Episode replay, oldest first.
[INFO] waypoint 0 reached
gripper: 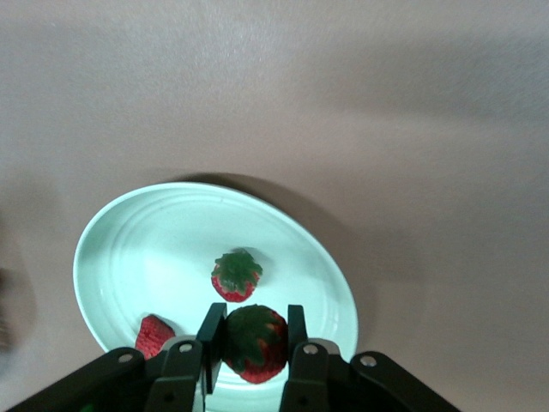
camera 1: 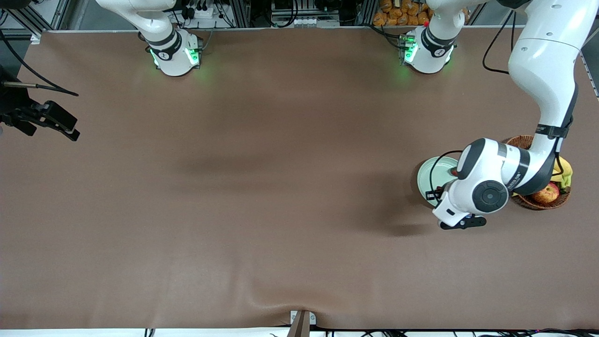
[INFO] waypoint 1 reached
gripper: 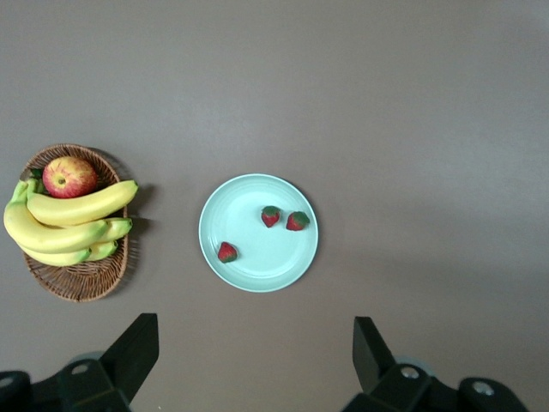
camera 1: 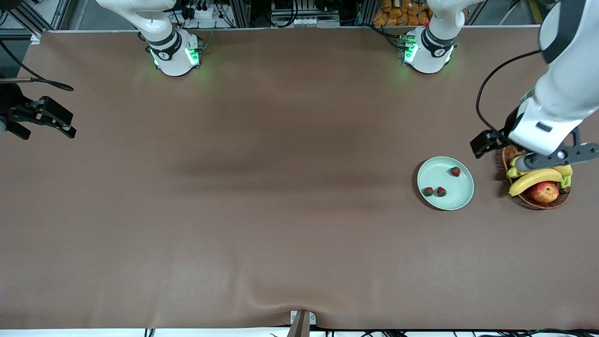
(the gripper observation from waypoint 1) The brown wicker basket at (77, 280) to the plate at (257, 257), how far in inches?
13.4 in
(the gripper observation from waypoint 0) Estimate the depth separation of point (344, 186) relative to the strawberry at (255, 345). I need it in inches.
2.3 in
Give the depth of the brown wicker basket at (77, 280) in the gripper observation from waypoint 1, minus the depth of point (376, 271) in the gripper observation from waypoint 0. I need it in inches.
15.6 in
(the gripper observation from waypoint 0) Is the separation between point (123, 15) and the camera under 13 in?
yes
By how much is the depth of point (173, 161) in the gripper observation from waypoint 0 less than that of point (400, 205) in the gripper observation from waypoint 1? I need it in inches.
13.0 in
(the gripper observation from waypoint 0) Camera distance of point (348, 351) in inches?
8.4 in
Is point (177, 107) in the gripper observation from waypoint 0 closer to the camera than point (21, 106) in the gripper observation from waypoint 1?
yes
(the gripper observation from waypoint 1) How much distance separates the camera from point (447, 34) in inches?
19.6 in
